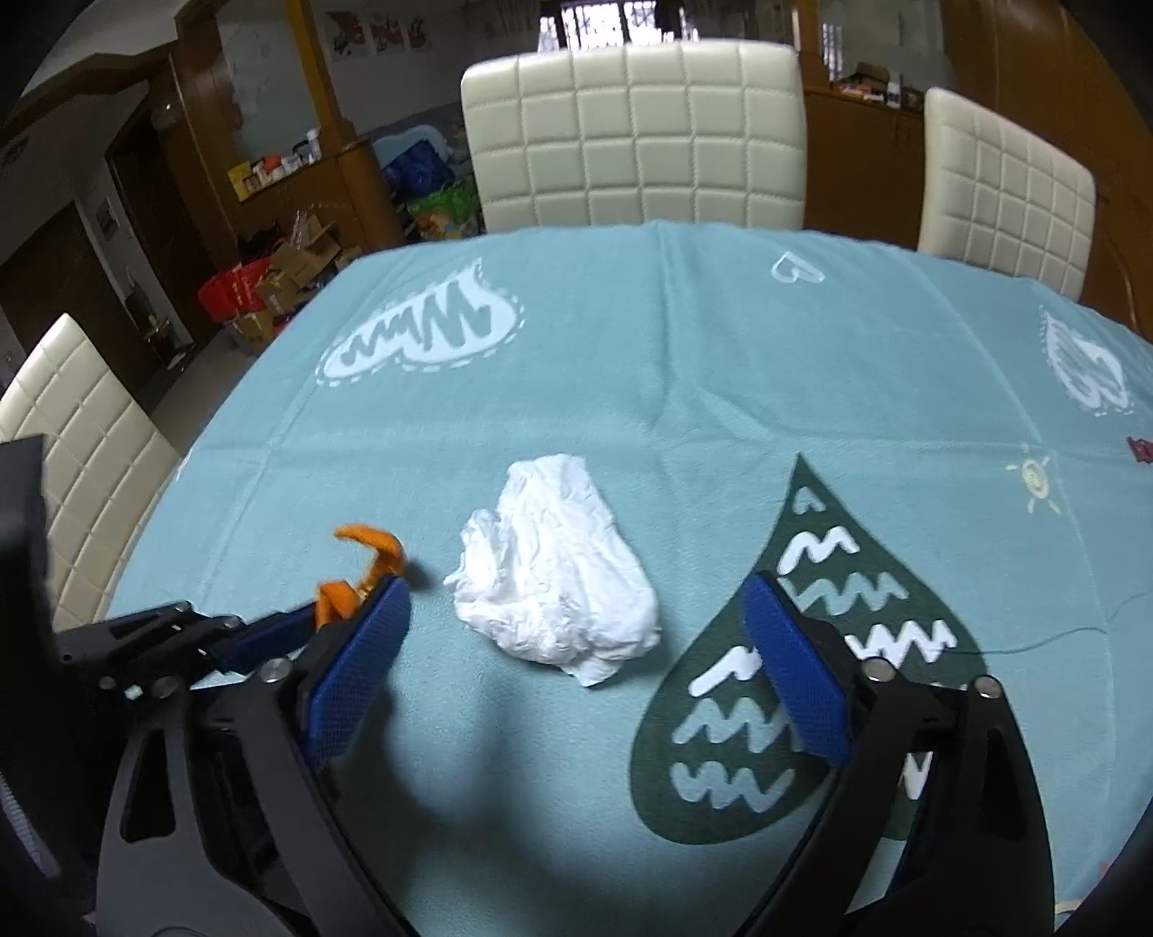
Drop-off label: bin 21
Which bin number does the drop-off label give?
Bin 21

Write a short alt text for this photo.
A gripper with blue pads reaches over a table where a crumpled white tissue lies on a blue-green cloth.

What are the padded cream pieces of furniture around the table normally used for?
They are chairs, used for sitting on.

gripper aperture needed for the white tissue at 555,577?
5.9 cm

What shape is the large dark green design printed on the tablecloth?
It is a teardrop shape with a pointed top and a rounded bottom.

